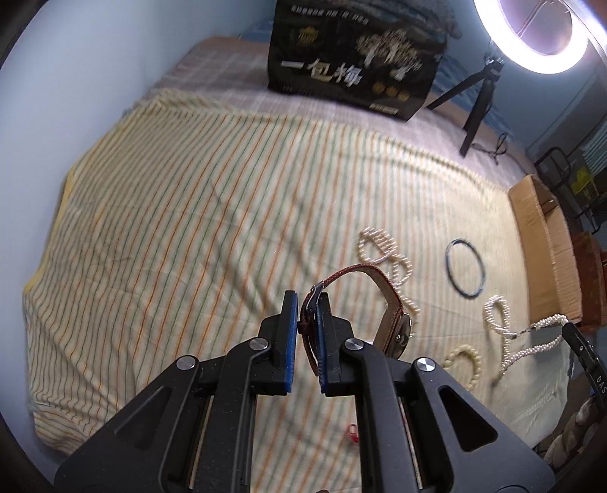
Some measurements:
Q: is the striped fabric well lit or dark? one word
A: Lit
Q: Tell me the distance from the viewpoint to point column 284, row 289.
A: 18.6 centimetres from the camera.
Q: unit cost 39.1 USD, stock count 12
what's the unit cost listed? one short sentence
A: The unit cost is 39.1 USD.
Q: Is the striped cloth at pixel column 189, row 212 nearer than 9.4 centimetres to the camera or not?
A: No.
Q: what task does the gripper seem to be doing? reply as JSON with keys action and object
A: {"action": "picking up or placing", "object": "watch"}
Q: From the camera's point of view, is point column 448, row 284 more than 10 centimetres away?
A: Yes.
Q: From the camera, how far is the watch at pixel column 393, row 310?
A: It's about 12.3 centimetres away.
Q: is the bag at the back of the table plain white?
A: No, it's black with printing
